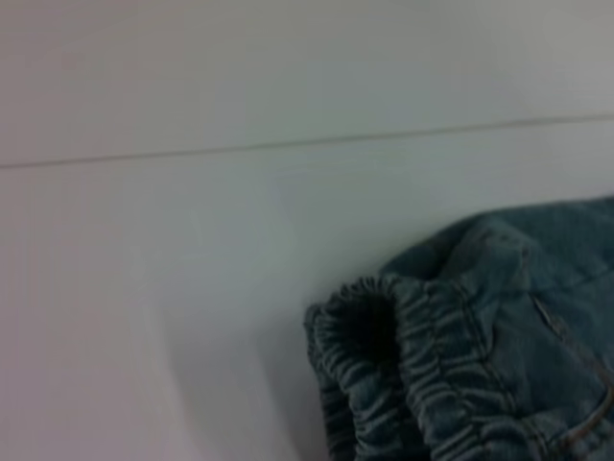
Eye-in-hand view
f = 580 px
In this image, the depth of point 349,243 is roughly 33 cm.
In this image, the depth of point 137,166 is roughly 34 cm.
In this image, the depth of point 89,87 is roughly 38 cm.
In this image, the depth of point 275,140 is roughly 38 cm.
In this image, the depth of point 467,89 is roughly 47 cm.
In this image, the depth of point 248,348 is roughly 28 cm.
